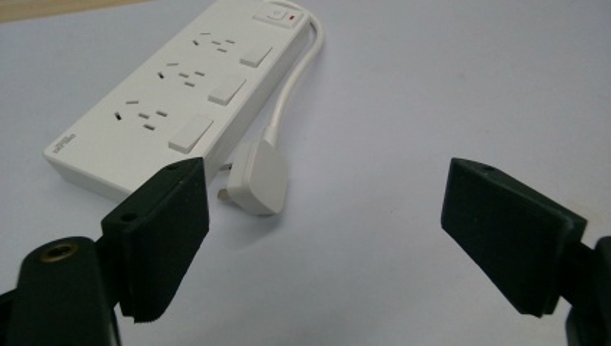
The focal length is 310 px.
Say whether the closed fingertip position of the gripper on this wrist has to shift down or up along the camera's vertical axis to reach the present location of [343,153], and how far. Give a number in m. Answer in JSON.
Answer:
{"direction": "up", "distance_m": 0.020}

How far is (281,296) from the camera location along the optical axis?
16.3 centimetres

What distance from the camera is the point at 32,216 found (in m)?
0.18

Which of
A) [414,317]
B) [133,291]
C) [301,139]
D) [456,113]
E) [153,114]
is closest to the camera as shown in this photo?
[133,291]

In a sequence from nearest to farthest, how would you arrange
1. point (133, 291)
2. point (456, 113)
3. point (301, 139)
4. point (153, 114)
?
point (133, 291) < point (153, 114) < point (301, 139) < point (456, 113)

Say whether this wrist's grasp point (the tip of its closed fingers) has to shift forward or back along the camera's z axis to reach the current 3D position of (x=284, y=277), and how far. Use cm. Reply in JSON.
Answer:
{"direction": "forward", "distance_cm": 5.6}

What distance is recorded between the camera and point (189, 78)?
220 mm

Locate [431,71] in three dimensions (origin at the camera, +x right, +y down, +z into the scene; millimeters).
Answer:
(115, -91, 279)

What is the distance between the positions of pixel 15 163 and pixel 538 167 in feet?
1.17

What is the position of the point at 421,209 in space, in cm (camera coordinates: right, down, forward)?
(7.4, 2.4, 19.7)

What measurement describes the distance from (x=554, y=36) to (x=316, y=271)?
0.35 m

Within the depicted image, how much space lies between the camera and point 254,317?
15.7 cm

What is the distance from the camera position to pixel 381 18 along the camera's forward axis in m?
0.33

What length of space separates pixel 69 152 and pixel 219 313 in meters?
0.13

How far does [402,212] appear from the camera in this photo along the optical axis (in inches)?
7.68

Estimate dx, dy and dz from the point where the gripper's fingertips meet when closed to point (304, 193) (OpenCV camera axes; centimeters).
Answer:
(-1.0, 0.7, 8.7)

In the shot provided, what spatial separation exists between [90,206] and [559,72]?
0.40m

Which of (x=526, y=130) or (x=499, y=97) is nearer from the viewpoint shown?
(x=526, y=130)

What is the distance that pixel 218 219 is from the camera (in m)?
0.19

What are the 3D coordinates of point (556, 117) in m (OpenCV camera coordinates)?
(0.206, -0.045, 0.251)

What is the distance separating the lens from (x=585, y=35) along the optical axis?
328 millimetres

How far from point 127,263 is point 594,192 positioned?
278mm

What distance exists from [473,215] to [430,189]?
0.397ft

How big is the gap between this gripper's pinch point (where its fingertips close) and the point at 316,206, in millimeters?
83

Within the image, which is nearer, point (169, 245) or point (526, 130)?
point (169, 245)

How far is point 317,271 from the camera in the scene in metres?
0.17

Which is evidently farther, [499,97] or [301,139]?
[499,97]
